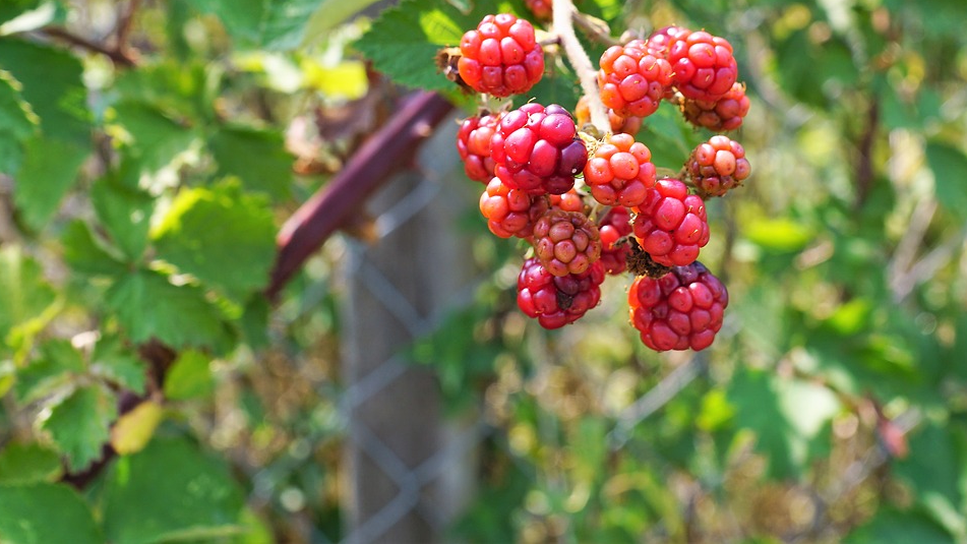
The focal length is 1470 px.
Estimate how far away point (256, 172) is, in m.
0.31
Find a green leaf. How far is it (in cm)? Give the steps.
Location: (166, 311)
Edge pixels: (107, 290), (228, 335)
Apparent size = sqrt((228 - 107)**2 + (335 - 290)**2) = 129 px
Actual size ~ 2.5 cm
Distance = focal length * actual size / apparent size = 1470 * 2.5 / 129 = 28.5 cm
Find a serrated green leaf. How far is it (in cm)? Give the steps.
Location: (219, 238)
Edge pixels: (164, 215), (273, 261)
Apparent size = sqrt((273 - 164)**2 + (261 - 215)**2) = 118 px
Actual size ~ 2.3 cm
Distance = focal length * actual size / apparent size = 1470 * 2.3 / 118 = 28.7 cm
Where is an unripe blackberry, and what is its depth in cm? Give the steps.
Location: (678, 308)
Edge pixels: (631, 317), (729, 298)
Apparent size = sqrt((729 - 631)**2 + (317 - 298)**2) = 100 px
Actual size ~ 1.3 cm
Distance = focal length * actual size / apparent size = 1470 * 1.3 / 100 = 19.1 cm
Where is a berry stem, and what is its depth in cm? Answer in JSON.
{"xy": [566, 25], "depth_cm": 20.5}
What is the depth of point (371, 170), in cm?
29.3
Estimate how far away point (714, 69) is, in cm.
19.7
